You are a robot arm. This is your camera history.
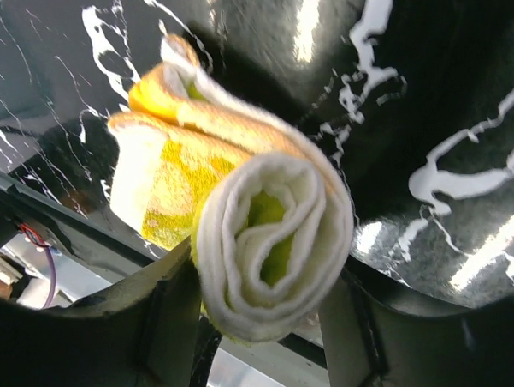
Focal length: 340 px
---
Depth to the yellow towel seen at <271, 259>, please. About 3.8 inches
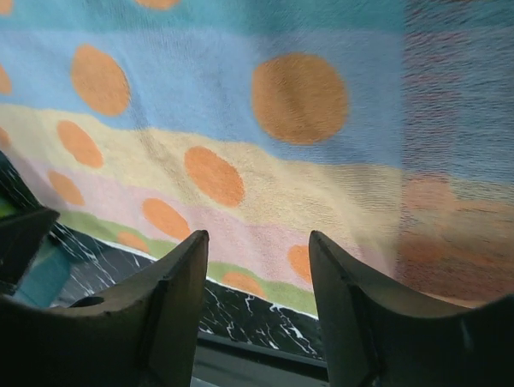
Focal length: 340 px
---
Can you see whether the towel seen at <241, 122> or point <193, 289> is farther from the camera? The towel seen at <241, 122>
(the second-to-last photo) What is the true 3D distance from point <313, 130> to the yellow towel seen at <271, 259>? About 1.7 inches
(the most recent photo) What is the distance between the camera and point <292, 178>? About 7.4 inches
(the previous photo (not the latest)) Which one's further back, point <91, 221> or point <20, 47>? Point <91, 221>
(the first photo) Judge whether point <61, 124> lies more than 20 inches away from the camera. No
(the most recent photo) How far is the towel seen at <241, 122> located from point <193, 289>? About 3.7 inches
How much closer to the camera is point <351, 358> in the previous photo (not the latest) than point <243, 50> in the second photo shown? 2.7 inches
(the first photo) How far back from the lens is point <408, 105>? About 3.4 inches
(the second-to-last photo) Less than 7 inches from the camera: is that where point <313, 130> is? Yes
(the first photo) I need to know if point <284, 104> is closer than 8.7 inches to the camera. Yes
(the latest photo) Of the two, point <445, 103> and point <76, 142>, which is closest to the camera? Point <445, 103>
